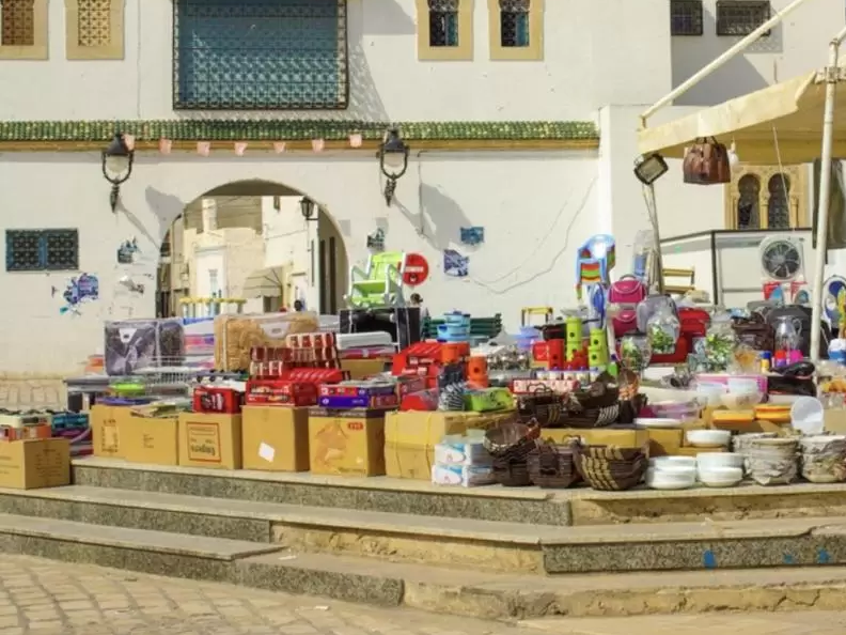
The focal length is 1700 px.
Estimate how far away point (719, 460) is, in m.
9.016
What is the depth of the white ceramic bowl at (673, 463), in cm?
905.5
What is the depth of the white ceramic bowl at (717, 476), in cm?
896.1
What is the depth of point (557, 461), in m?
9.227
